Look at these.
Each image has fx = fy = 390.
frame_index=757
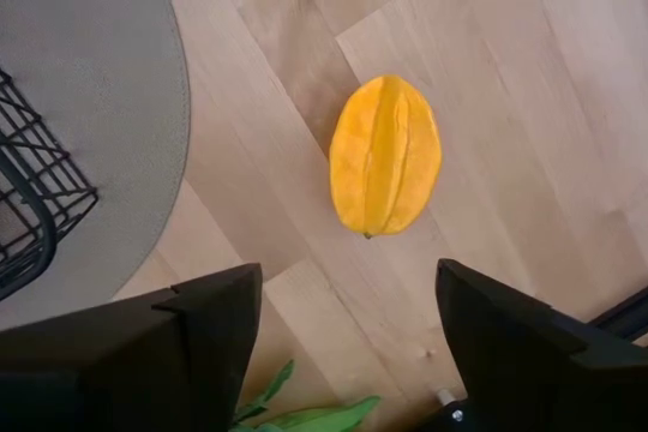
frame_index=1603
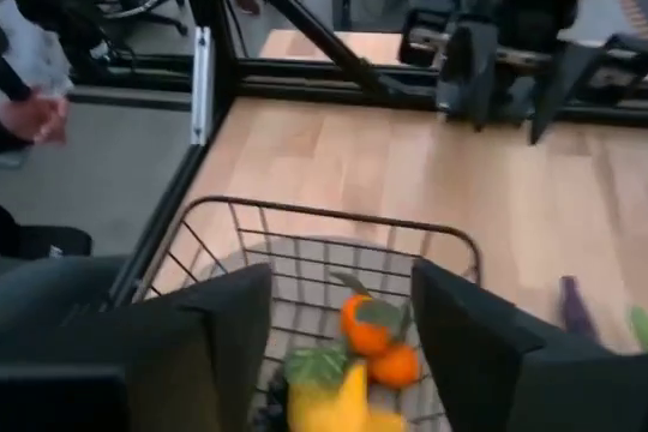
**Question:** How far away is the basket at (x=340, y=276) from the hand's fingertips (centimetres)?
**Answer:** about 28.6 centimeters

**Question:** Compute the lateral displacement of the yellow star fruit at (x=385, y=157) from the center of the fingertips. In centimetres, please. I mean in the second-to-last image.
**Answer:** right 3.8 centimeters

